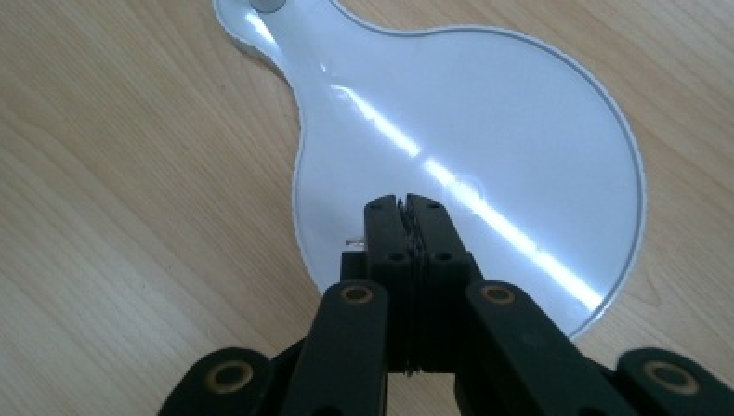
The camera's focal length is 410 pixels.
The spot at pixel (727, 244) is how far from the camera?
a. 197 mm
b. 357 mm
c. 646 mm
a
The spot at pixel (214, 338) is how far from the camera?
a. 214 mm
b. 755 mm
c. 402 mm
a
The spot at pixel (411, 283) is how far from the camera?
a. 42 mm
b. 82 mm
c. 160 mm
b
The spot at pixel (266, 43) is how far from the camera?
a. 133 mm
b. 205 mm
b
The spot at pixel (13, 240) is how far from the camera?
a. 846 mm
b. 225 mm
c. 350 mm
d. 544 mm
b
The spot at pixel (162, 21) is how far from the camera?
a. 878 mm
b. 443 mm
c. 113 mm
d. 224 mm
d
